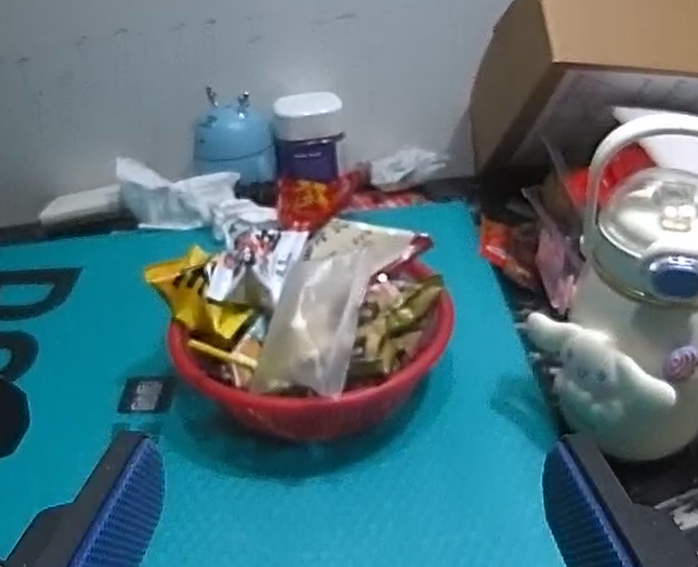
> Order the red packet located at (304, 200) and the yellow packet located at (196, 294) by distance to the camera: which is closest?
yellow packet
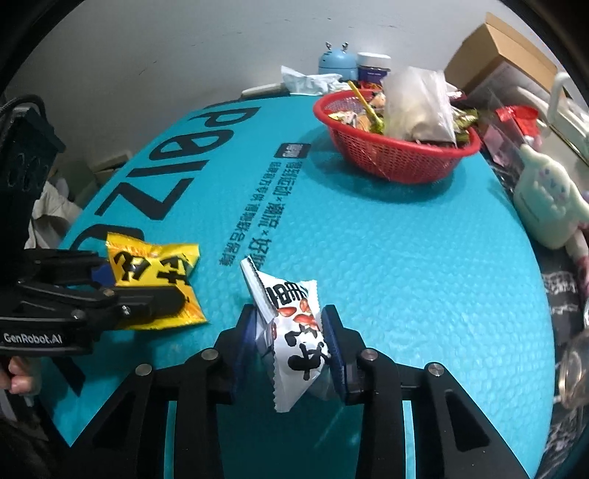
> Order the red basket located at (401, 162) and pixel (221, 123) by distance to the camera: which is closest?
red basket located at (401, 162)
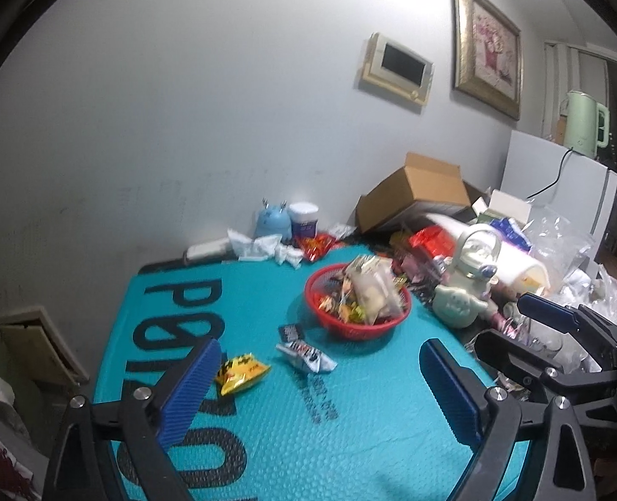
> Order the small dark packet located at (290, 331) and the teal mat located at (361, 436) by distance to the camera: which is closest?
teal mat
